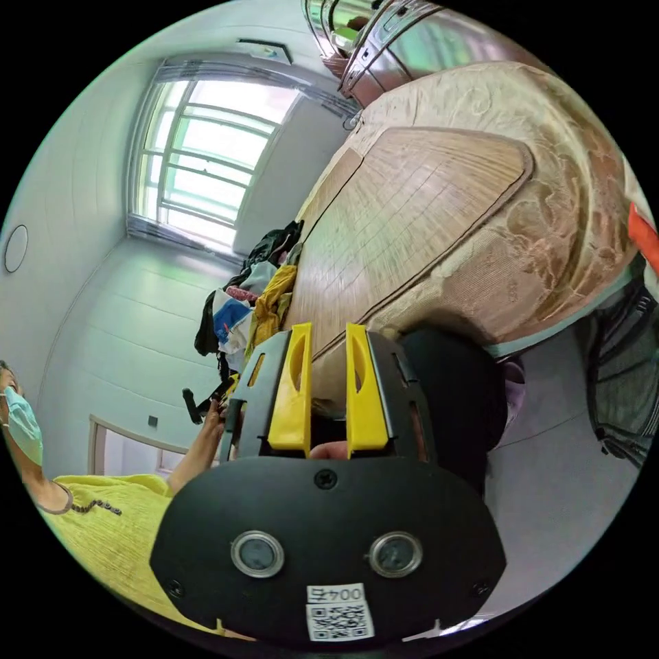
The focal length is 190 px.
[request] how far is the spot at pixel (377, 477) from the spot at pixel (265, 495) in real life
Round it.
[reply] Somewhere around 3 centimetres.
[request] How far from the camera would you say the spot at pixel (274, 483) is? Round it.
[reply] Looks like 4 centimetres.
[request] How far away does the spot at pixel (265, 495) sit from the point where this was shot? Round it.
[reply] Depth: 4 centimetres.
